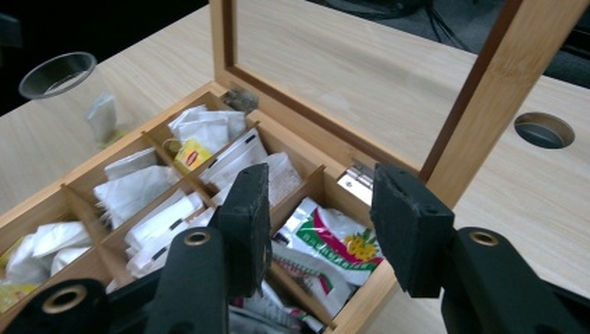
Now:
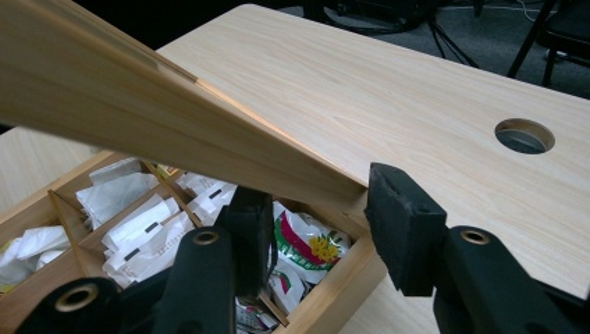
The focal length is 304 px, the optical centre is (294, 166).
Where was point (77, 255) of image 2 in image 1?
[99, 253]
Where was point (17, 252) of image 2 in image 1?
[32, 249]
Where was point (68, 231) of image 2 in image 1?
[87, 228]
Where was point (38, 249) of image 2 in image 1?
[55, 247]
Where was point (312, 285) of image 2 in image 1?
[356, 287]
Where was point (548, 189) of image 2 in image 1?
[570, 185]
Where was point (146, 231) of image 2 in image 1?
[170, 229]
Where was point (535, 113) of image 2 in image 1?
[553, 107]
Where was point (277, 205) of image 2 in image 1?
[306, 201]
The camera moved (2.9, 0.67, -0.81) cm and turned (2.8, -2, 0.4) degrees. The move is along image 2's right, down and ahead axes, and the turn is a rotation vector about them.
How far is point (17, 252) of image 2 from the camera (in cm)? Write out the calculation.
In image 1: (32, 249)
Lens distortion: small
Corrected for the turn = (32, 249) rotated by (-2.8, 2, -0.4) degrees = (47, 264)
Disparity in x = 47 - 17 = 30 px
Pixels from centre = 47 - 294 = -247 px
Depth = (focal length × move right - pixels from centre × move ahead) / disparity = (304 × 2.9 - (-247) × (-0.81)) / 30 = (881.6 - 200.07) / 30 = 681.53 / 30 = 22.7 cm
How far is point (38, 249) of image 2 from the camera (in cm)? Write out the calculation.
In image 1: (55, 247)
Lens distortion: small
Corrected for the turn = (55, 247) rotated by (-2.8, 2, -0.4) degrees = (69, 262)
Disparity in x = 69 - 38 = 31 px
Pixels from centre = 69 - 294 = -225 px
Depth = (focal length × move right - pixels from centre × move ahead) / disparity = (304 × 2.9 - (-225) × (-0.81)) / 31 = (881.6 - 182.25) / 31 = 699.35 / 31 = 22.6 cm
